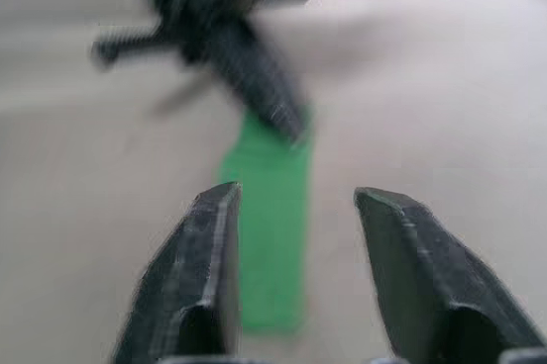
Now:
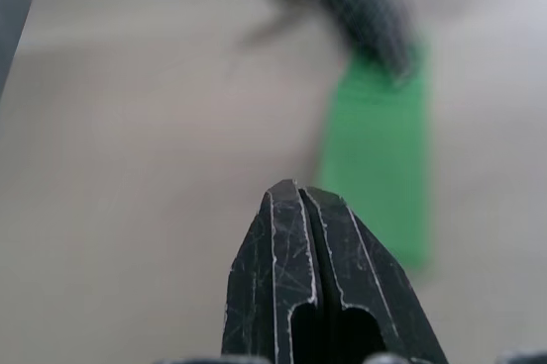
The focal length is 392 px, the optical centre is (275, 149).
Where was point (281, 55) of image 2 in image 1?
[182, 125]
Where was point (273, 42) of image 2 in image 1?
[175, 110]
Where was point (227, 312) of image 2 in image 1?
on the gripper
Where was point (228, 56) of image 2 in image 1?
[131, 128]
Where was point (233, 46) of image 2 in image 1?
[136, 117]
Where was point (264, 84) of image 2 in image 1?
[162, 157]
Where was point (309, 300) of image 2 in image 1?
on the gripper
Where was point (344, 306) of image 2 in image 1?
on the gripper
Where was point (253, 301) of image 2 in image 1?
on the gripper
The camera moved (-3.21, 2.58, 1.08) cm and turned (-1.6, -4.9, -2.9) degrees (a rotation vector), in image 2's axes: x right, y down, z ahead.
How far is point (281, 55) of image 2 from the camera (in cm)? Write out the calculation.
Match in image 1: (182, 125)
Lens distortion: small
Corrected for the turn = (182, 125) rotated by (1.6, 4.9, 2.9) degrees = (218, 111)
Disparity in x = 218 − 281 = -63 px
Pixels from centre = 218 − 275 = -57 px
Depth = (focal length × move right − pixels from centre × move ahead) / disparity = (392 × (-3.21) − (-57) × 1.08) / (-63) = (-1258.32 − (-61.56)) / (-63) = -1196.76 / (-63) = 19.0 cm
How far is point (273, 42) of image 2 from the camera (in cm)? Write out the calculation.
Match in image 1: (175, 110)
Lens distortion: small
Corrected for the turn = (175, 110) rotated by (1.6, 4.9, 2.9) degrees = (212, 96)
Disparity in x = 212 − 273 = -61 px
Pixels from centre = 212 − 275 = -63 px
Depth = (focal length × move right − pixels from centre × move ahead) / disparity = (392 × (-3.21) − (-63) × 1.08) / (-61) = (-1258.32 − (-68.04)) / (-61) = -1190.28 / (-61) = 19.5 cm
